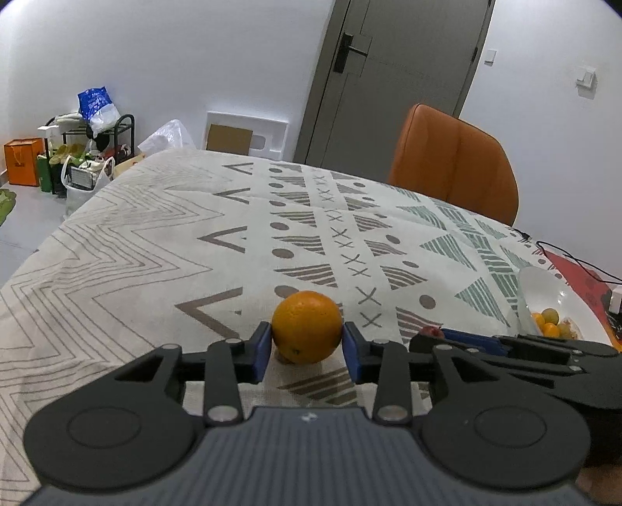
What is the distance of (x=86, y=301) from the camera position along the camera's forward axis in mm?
155

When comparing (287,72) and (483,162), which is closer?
(483,162)

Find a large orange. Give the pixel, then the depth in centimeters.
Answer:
(307,327), 14.0 centimeters

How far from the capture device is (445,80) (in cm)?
131.9

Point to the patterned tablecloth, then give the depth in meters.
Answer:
(156,241), 0.222 meters

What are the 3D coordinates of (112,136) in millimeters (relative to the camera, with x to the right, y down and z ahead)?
(-1150, -723, 1298)

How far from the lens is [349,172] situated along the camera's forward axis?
167.7 cm

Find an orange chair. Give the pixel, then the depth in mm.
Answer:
[455,160], 707 mm

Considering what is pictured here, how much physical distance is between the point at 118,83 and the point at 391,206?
1.79 metres

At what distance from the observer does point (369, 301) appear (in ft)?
0.73

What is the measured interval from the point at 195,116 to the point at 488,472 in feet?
5.77

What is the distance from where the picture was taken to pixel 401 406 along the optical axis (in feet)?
0.20

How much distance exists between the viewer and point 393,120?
148.5 centimetres

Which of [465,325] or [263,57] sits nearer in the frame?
[465,325]

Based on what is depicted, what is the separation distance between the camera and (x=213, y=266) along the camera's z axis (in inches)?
8.44

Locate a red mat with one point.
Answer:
[583,280]

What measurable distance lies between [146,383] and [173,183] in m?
0.30

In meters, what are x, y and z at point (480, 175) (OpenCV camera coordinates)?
(0.506, -0.249, 0.720)

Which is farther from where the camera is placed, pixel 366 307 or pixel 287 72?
pixel 287 72

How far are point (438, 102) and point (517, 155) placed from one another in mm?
631

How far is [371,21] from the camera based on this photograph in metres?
1.13
